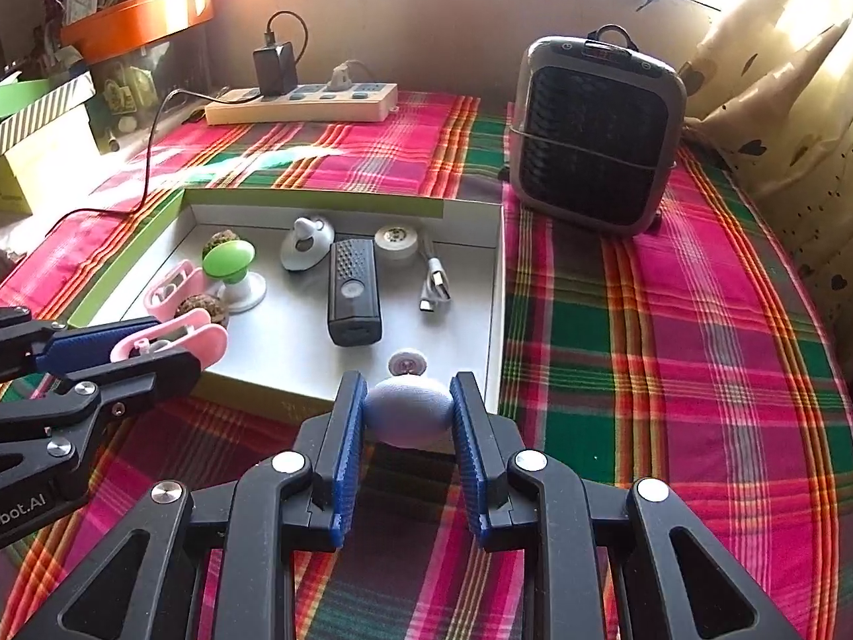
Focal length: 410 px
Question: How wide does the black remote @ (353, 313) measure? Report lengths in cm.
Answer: 2.6 cm, roughly.

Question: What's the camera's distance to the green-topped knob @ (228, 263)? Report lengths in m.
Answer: The depth is 0.219 m.

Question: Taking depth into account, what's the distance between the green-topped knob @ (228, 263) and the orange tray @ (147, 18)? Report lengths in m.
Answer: Around 0.484 m, point to point.

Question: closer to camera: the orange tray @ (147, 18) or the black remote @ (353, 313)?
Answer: The closer one is the black remote.

